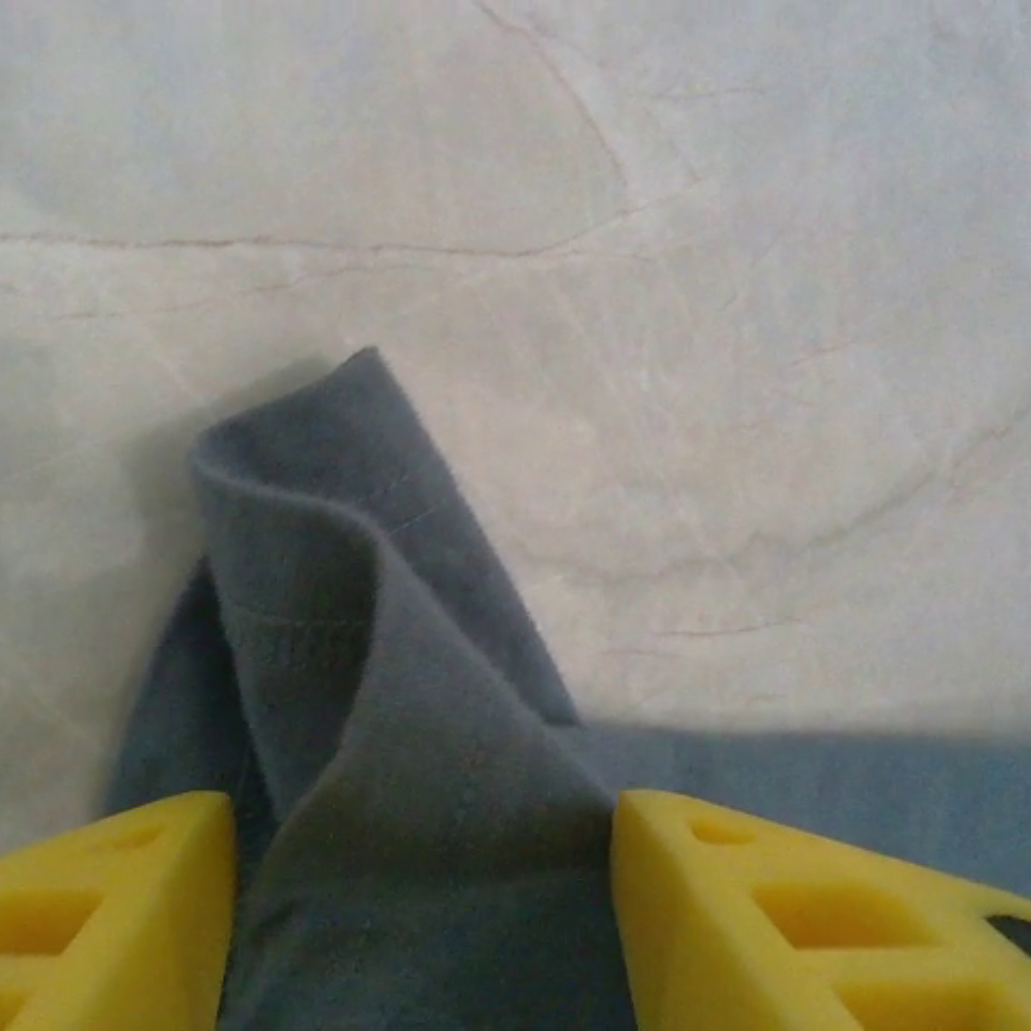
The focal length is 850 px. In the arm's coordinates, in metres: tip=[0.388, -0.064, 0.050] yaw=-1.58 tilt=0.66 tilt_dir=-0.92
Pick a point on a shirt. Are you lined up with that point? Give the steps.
Shirt: pixel (387, 645)
Going straight down, the gripper lands at: (424, 837)
Error right in the image ≈ -0.004 m
Error up in the image ≈ 0.022 m
Image right, in the arm's axes = (cos(yaw), sin(yaw)) = (cos(-1.58), sin(-1.58)) = (-0.009, -1.000)
Image up, in the arm's axes = (-sin(yaw), cos(yaw)) = (1.000, -0.009)
Move = error right · image right + error up · image up = -0.004 · (-0.009, -1.000) + 0.022 · (1.000, -0.009) = (0.022, 0.004) m
New position = tip + move = (0.388, -0.064) + (0.022, 0.004) = (0.410, -0.060) m
Distance to move = √(0.022² + 0.004²) = 0.022 m
Lined up (within 0.02 m)? 0.022 ≥ 0.02, so no
